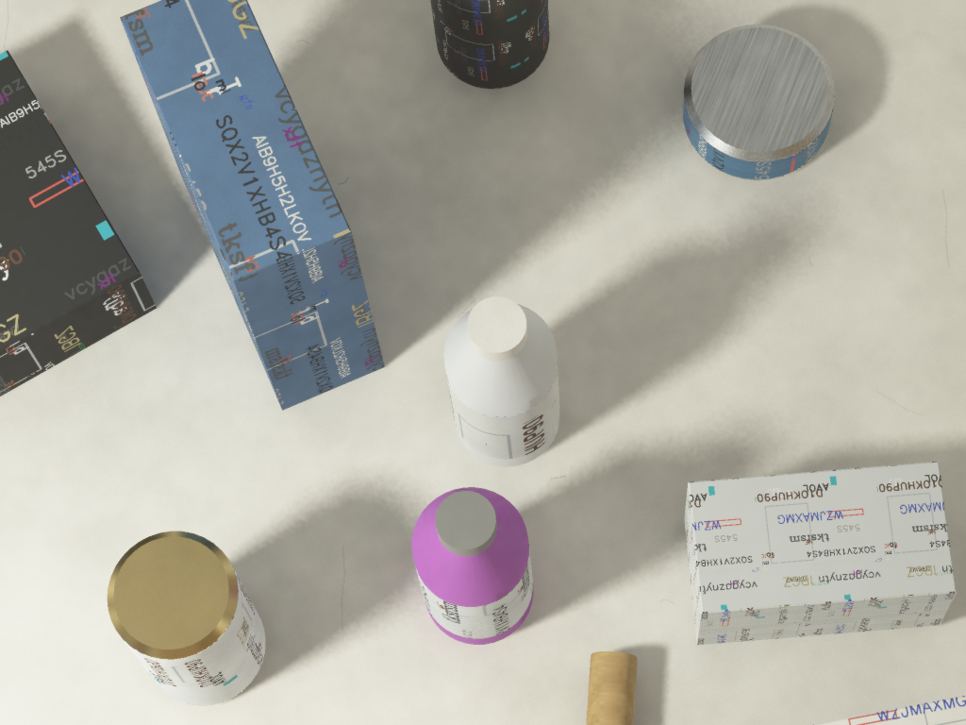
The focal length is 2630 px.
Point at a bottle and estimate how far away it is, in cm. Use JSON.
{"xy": [474, 564], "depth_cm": 131.1}
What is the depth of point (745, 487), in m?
1.37
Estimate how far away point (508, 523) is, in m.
1.32
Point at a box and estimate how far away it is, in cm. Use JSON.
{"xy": [818, 552], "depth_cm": 135.5}
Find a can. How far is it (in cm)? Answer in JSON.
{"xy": [187, 617], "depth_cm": 130.9}
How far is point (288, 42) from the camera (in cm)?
154.5
